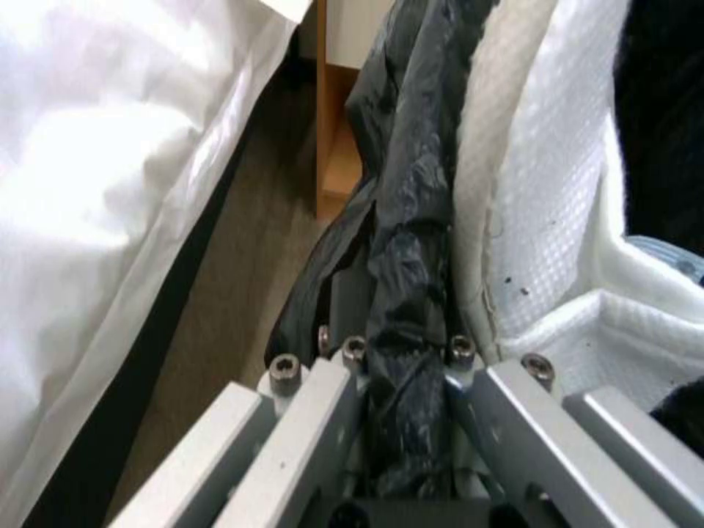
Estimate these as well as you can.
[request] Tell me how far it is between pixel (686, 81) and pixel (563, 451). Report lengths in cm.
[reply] about 17.8 cm
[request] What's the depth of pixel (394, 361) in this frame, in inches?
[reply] about 3.6 in
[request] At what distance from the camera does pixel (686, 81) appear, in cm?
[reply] about 16.3 cm
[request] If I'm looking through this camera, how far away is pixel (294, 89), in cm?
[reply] about 98.5 cm
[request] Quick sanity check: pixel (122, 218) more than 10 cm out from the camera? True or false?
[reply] true
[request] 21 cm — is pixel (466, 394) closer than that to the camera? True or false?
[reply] true
